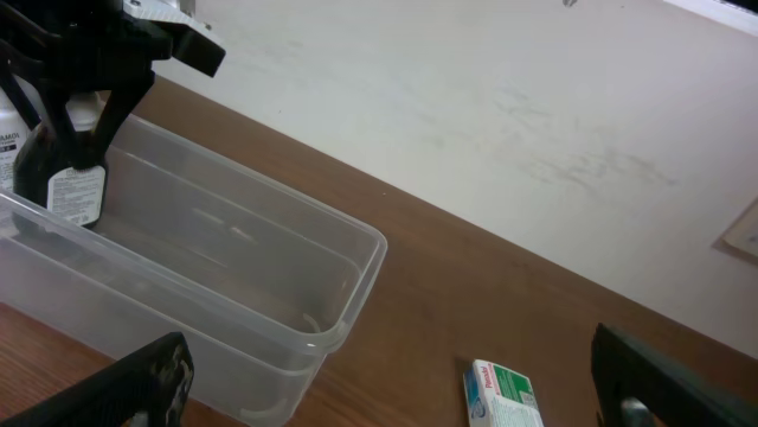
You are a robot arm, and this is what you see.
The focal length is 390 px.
Question: How far in front of the tool tip does the white cap @ 83,107 sit along the tool axis, ignoring sideways offset?
Answer: 163 millimetres

Question: How far in front of the tool tip does the dark bottle sit along the tool axis, ignoring sideways offset?
Answer: 164 millimetres

Question: Based on the hand-eye camera, up or down to aim at the white cap @ 83,107?
Answer: up

Question: Give me the side offset to the dark bottle, measured from the fingertips.
Answer: left: 209 millimetres

Question: What lateral correction lines the TCP up with the white cap @ 83,107?
Answer: left: 178 millimetres

